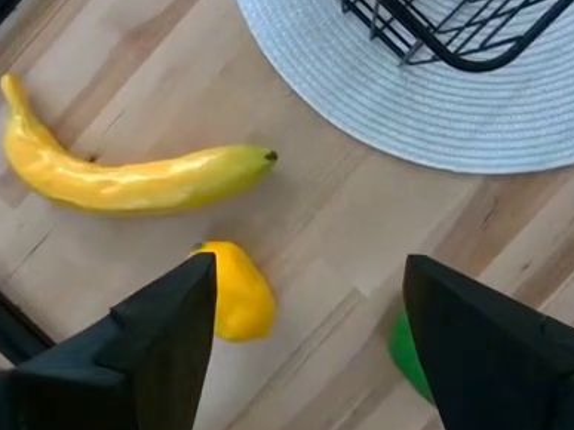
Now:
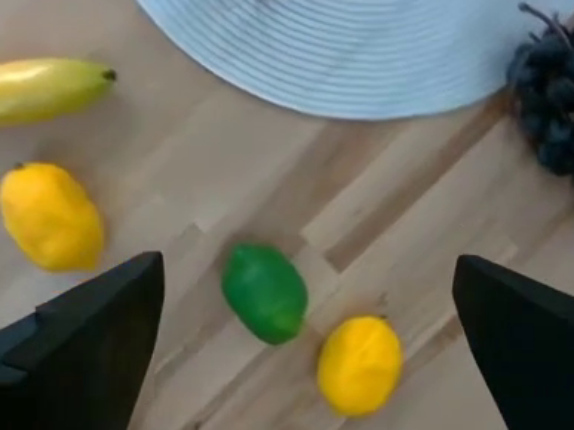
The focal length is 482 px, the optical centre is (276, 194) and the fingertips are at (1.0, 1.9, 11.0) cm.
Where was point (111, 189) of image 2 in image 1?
[276, 260]
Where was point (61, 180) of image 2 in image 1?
[235, 255]
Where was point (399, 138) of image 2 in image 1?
[566, 187]
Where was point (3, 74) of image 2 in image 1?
[182, 165]
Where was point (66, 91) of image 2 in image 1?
[234, 174]
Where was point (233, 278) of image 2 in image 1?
[400, 341]
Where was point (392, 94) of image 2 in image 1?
[552, 142]
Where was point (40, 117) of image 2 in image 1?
[213, 200]
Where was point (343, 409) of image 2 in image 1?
out of view
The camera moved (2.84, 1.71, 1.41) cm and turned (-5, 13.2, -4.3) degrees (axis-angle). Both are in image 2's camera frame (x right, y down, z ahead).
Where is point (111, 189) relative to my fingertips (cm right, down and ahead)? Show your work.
Same point in image 1: (276, 260)
Lens distortion: small
With the camera's turn undone = (276, 260) rotated by (5, -13.2, 4.3) degrees = (160, 214)
Disparity in x = 160 - 111 = 49 px
Pixels from centre = 160 - 276 = -116 px
Depth = (focal length * move right - pixels from centre * move ahead) / disparity = (482 * 2.84 - (-116) * 1.41) / 49 = (1368.88 - (-163.56)) / 49 = 1532.44 / 49 = 31.3 cm
Right of the camera = (x - centre x) * depth / focal length = (111 - 276) * 31.3 / 482 = -10.7 cm
Down from the camera = (y - centre y) * depth / focal length = (189 - 194) * 31.3 / 482 = -0.3 cm
From the fingertips = (right, down, depth) - fingertips = (-10.7, -0.3, 31.3) - (1.0, 1.9, 11.0) = (-11.7, -2.2, 20.3) cm
Between the fingers? no
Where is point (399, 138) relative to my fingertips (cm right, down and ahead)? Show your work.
Same point in image 1: (566, 187)
Lens distortion: small
With the camera's turn undone = (566, 187) rotated by (5, -13.2, 4.3) degrees = (433, 163)
Disparity in x = 433 - 399 = 34 px
Pixels from centre = 433 - 276 = 157 px
Depth = (focal length * move right - pixels from centre * move ahead) / disparity = (482 * 2.84 - 157 * 1.41) / 34 = (1368.88 - 221.37) / 34 = 1147.51 / 34 = 33.8 cm
Right of the camera = (x - centre x) * depth / focal length = (399 - 276) * 33.8 / 482 = 8.6 cm
Down from the camera = (y - centre y) * depth / focal length = (138 - 194) * 33.8 / 482 = -3.9 cm
From the fingertips = (right, down, depth) - fingertips = (8.6, -3.9, 33.8) - (1.0, 1.9, 11.0) = (7.6, -5.8, 22.8) cm
Between the fingers? no
